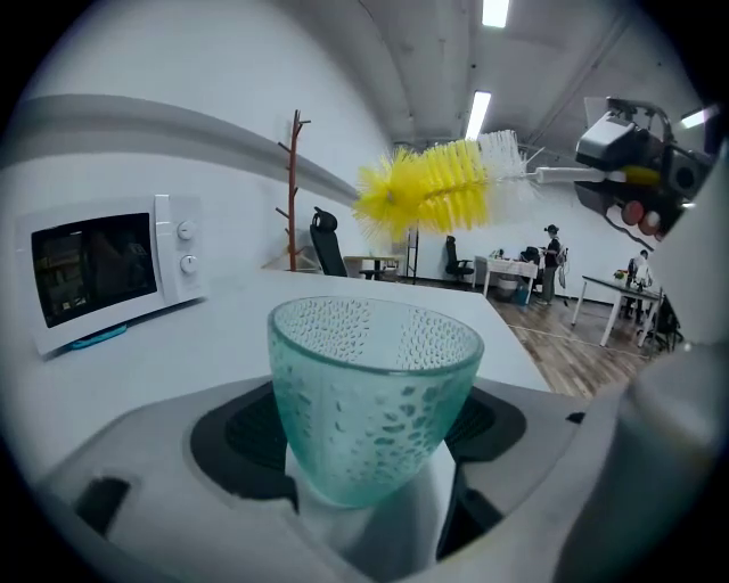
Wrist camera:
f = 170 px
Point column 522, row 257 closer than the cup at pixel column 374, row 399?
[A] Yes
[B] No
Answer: B
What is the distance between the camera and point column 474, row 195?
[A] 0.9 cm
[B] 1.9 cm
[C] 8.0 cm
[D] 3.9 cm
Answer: C
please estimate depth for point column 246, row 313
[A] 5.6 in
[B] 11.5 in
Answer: B
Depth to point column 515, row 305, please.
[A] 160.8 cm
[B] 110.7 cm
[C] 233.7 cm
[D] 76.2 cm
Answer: C
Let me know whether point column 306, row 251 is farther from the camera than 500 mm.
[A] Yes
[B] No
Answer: A
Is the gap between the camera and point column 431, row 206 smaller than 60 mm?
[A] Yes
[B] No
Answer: B
